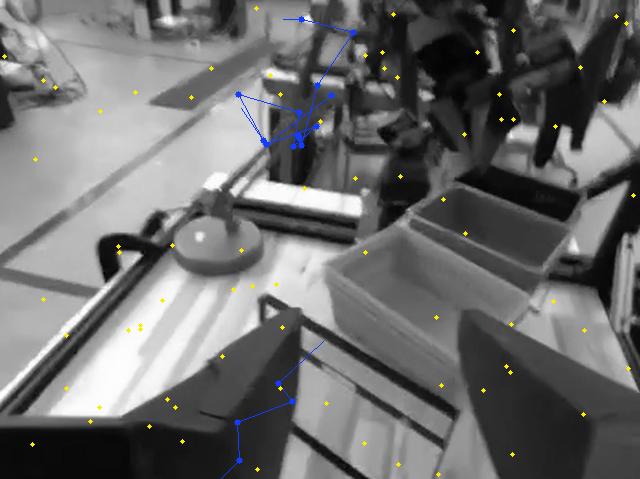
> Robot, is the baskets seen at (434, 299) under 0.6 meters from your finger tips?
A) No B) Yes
B
